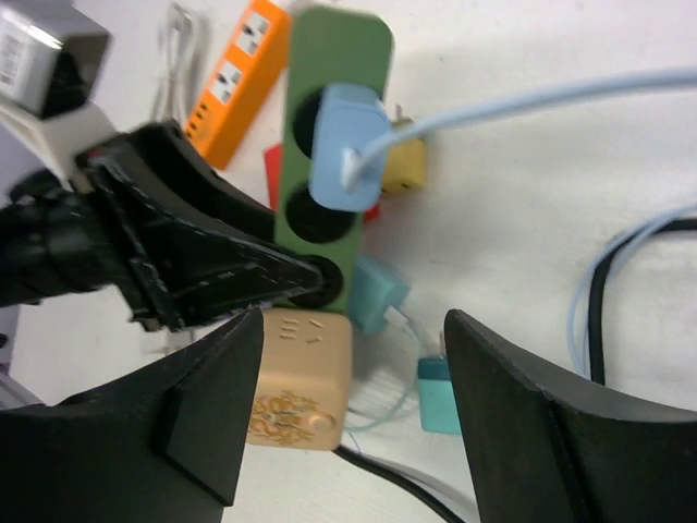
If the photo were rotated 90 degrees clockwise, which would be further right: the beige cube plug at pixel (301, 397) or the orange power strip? the orange power strip
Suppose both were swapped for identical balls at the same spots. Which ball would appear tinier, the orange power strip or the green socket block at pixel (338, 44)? the orange power strip
